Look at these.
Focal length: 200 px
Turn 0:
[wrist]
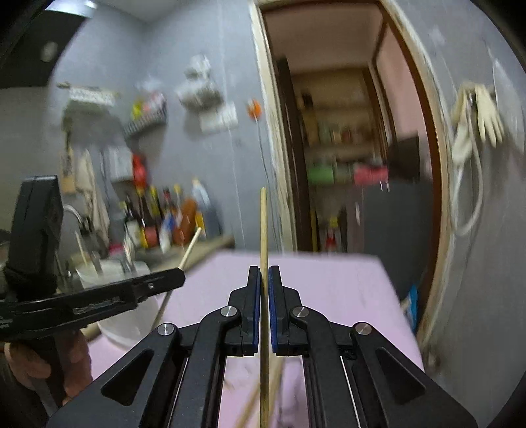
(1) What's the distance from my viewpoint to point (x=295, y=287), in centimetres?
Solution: roughly 38.3 cm
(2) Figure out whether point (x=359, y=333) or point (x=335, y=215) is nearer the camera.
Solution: point (x=359, y=333)
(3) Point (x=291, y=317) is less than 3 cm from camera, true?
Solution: no
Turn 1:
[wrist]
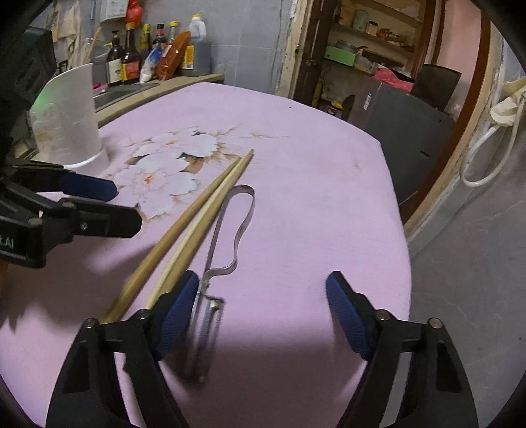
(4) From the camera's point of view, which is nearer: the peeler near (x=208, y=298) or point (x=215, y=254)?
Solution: the peeler near (x=208, y=298)
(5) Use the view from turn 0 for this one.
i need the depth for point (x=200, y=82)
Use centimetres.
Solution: roughly 67.2 cm
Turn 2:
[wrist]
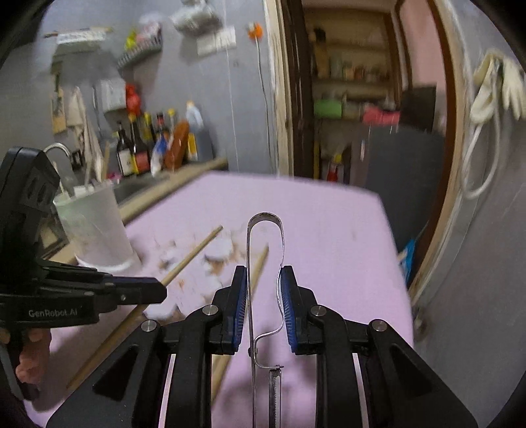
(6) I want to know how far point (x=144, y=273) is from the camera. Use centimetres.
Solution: roughly 23.6 cm
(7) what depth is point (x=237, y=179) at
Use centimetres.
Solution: roughly 51.7 cm
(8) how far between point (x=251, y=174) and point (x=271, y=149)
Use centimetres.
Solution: roughly 13.4 cm
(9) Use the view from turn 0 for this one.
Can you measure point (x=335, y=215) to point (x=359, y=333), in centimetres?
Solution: roughly 200.2 cm
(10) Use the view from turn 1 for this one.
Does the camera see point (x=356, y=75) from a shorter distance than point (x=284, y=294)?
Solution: no
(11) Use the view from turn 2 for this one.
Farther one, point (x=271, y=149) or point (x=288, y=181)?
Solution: point (x=271, y=149)
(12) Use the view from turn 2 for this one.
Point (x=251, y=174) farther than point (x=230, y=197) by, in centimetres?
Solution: roughly 36.4 cm
